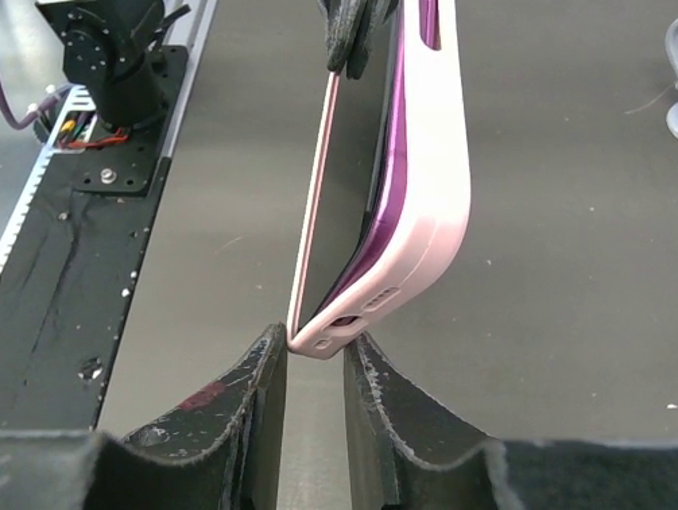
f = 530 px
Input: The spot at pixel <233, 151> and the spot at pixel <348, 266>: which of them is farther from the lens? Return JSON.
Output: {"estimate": "spot at pixel <233, 151>"}
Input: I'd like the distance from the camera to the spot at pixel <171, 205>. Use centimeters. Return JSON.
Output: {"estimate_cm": 46.8}
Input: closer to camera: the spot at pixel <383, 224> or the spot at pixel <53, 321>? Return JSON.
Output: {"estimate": "spot at pixel <383, 224>"}
